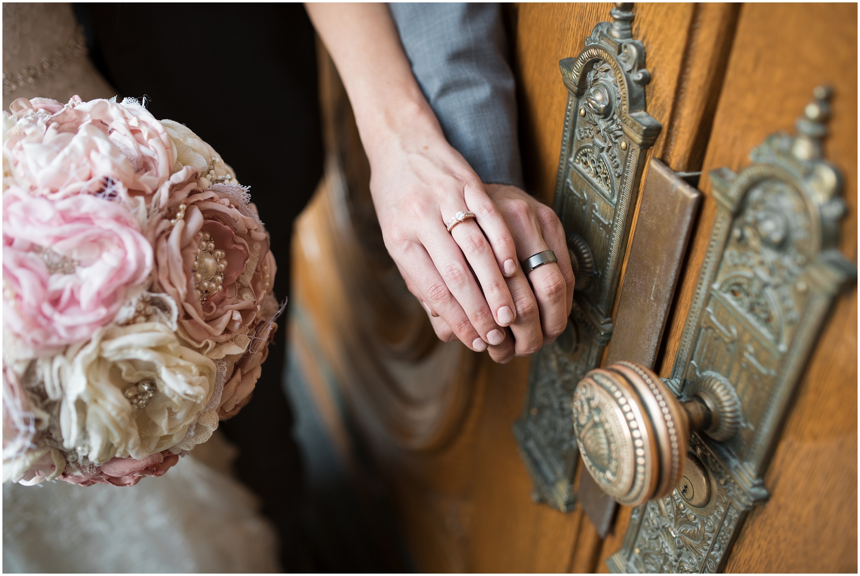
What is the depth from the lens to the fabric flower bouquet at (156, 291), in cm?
34.7
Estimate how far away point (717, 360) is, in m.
0.317
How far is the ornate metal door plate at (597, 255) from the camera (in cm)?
43.8
